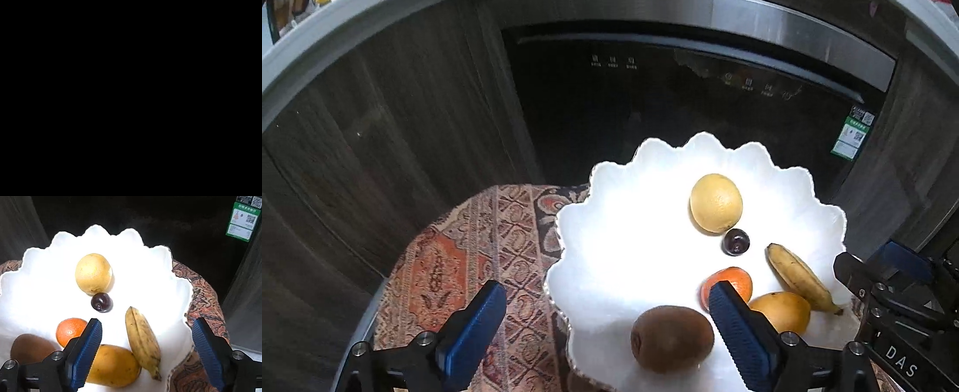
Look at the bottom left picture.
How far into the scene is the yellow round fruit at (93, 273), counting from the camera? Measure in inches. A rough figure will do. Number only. 9
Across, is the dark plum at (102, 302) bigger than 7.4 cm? no
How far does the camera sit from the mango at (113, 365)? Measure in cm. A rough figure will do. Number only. 16
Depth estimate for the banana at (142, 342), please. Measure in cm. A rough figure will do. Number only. 17
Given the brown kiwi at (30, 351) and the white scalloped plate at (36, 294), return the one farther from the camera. white scalloped plate
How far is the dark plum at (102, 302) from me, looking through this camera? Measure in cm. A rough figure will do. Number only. 22
